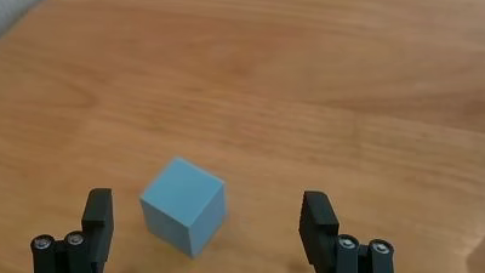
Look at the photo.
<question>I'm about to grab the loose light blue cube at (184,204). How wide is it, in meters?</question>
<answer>Around 0.042 meters across.</answer>
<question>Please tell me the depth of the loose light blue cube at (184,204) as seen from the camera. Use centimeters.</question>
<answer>The camera is 22.3 centimeters from the loose light blue cube at (184,204).</answer>
